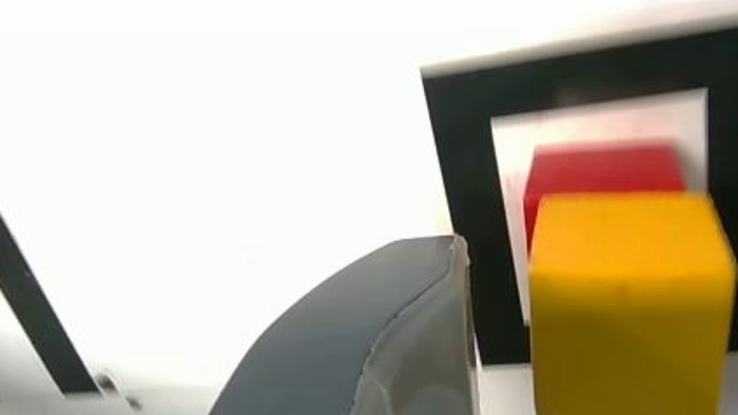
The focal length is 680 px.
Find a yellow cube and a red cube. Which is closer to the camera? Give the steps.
Yellow cube: pixel (630, 311), depth ≈ 14.2 cm
Red cube: pixel (601, 170), depth ≈ 18.5 cm
Compare the depths: 14.2 < 18.5
Closer to the camera: yellow cube
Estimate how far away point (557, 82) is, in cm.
19.4
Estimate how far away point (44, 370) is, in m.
0.290
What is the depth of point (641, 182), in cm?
17.5
